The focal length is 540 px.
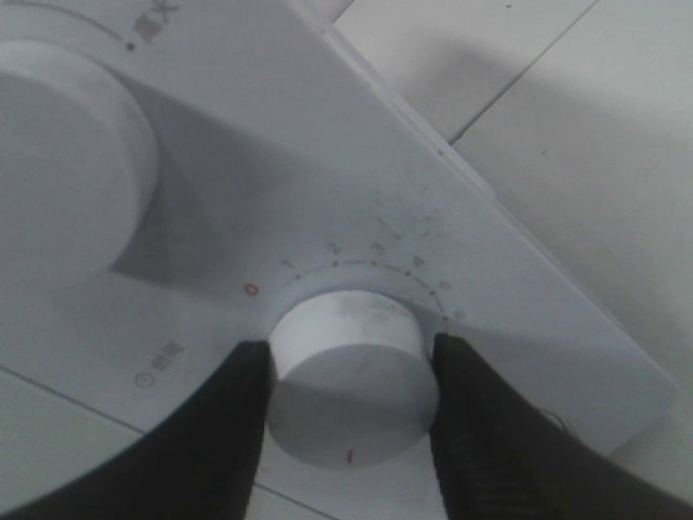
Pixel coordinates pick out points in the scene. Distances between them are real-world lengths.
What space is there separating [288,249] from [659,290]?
0.501 ft

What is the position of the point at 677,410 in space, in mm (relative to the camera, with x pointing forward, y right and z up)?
(168, 101, -53)

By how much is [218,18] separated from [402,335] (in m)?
0.06

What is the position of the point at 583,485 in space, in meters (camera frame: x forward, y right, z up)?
(0.066, 0.029, -0.030)

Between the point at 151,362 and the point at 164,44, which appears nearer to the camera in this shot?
the point at 164,44

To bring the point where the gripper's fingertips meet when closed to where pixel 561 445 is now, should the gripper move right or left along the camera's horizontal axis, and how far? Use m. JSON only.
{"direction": "right", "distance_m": 0.030}

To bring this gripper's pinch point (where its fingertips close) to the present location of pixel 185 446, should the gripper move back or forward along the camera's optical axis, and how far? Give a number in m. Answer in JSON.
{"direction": "back", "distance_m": 0.045}

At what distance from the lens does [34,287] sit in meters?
0.09

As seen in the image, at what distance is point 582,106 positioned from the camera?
0.945 feet

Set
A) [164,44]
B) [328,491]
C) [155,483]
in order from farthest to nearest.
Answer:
[328,491] > [164,44] > [155,483]

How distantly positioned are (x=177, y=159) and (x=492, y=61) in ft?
1.10

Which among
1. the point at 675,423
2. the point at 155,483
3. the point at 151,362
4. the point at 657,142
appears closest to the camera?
the point at 155,483

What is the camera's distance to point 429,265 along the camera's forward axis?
0.369ft

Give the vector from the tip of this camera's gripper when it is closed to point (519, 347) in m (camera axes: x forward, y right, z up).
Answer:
(0.007, 0.040, 0.006)

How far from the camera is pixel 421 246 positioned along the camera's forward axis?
0.11 m

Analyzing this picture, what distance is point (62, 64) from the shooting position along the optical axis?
0.08m

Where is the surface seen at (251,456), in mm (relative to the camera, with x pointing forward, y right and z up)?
(104, -18, -42)

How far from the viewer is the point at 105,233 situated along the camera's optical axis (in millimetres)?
84

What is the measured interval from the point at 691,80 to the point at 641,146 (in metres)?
0.04

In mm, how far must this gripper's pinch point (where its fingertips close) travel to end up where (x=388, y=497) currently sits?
44

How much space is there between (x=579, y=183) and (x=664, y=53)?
0.08 meters

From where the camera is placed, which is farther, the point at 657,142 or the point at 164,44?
the point at 657,142

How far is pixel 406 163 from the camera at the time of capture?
0.10 m

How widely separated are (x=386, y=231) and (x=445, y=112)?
0.30 m

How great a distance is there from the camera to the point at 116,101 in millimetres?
84

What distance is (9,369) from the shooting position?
11.0 centimetres

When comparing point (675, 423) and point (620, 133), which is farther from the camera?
point (620, 133)
